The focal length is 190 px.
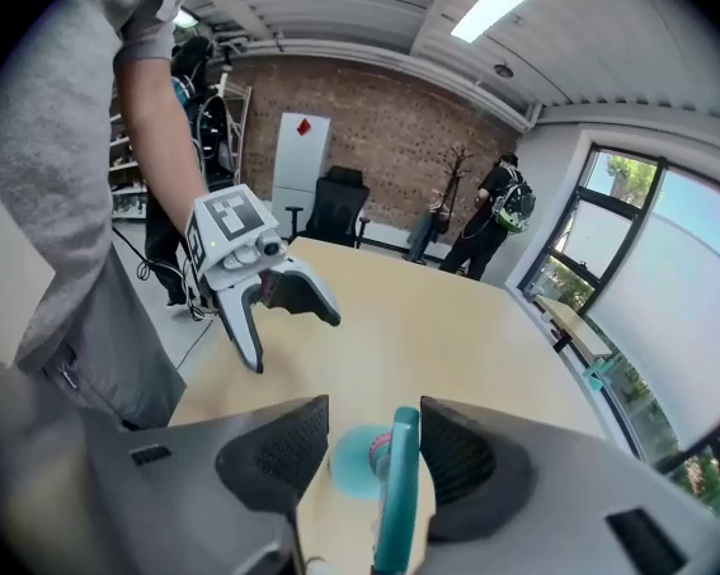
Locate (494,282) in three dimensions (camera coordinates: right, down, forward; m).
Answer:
(1.917, -0.103, 2.391)

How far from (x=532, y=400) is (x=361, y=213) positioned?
298.4cm

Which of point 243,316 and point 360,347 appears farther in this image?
point 360,347

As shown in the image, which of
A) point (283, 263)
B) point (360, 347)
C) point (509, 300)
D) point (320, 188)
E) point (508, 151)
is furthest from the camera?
point (508, 151)

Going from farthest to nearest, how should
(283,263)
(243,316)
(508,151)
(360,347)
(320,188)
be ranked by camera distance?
(508,151)
(320,188)
(360,347)
(283,263)
(243,316)

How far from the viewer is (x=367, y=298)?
0.516 meters

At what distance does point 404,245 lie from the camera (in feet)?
10.306

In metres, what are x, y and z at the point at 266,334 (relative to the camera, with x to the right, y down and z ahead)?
(-0.183, 0.089, 0.348)

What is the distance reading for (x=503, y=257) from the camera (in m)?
2.295

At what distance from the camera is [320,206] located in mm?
1795

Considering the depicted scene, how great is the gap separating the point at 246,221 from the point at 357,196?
1.817 m

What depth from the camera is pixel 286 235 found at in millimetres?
2496

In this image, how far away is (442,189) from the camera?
263.4 cm

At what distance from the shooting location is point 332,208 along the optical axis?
179.8cm

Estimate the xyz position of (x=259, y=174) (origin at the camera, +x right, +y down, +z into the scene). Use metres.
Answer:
(-1.522, -1.725, 2.567)

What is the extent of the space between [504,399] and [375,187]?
2931 millimetres

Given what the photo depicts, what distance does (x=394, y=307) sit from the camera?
1.668 ft

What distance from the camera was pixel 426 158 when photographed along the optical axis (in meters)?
2.412

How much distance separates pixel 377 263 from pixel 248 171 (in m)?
3.061

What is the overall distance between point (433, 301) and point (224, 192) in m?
0.574

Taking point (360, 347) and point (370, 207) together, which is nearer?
point (360, 347)

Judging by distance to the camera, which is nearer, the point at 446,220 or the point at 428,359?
the point at 428,359

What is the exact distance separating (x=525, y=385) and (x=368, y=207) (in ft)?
9.545
